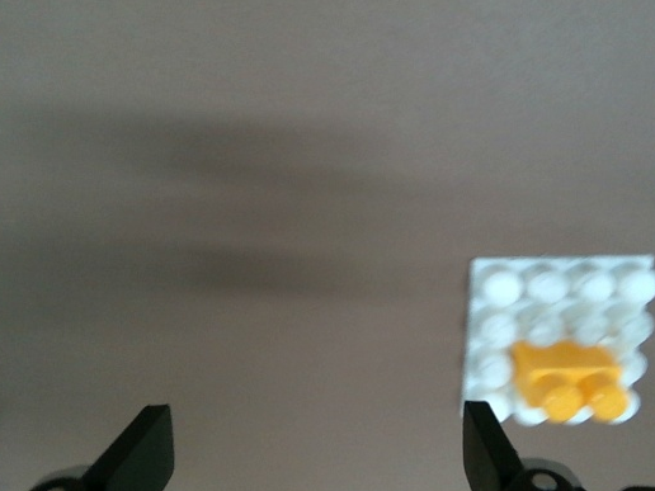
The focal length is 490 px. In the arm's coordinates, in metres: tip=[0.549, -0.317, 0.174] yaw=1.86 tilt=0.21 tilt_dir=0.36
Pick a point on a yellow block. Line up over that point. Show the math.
Yellow block: at (560, 378)
Where the gripper would land: (332, 237)
Offset right in the picture ≈ 0.148 m
Offset up in the picture ≈ -0.086 m
Picture right, in the arm's axes = (cos(yaw), sin(yaw)) = (cos(1.86), sin(1.86)) = (-0.285, 0.958)
Picture up, in the arm's axes = (-sin(yaw), cos(yaw)) = (-0.958, -0.285)
Move = offset right × picture right + offset up × picture up = 0.148 × (-0.285, 0.958) + (-0.086) × (-0.958, -0.285) = (0.040, 0.166) m
Goal = tip + move = (0.549, -0.317) + (0.040, 0.166) = (0.589, -0.151) m
Distance to move = √(0.040² + 0.166²) = 0.171 m
Lined up before moving (within 0.02 m)? 0.171 ≥ 0.02, so no
